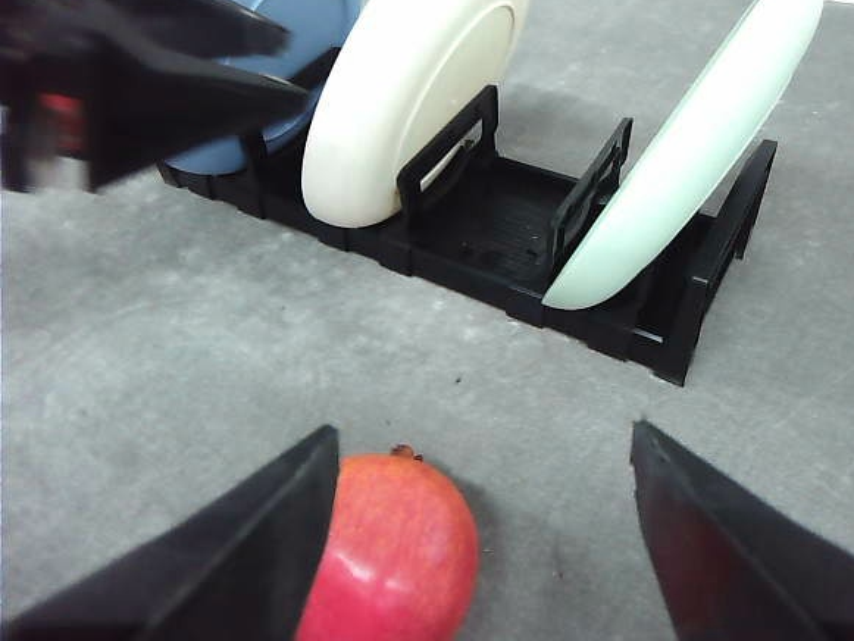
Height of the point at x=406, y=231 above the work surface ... 3.2 cm
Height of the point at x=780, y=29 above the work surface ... 17.8 cm
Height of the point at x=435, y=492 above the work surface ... 6.1 cm
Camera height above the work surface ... 29.7 cm
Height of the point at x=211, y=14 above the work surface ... 16.9 cm
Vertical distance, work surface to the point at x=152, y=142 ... 16.1 cm
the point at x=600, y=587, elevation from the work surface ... 0.0 cm
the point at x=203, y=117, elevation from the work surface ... 16.4 cm
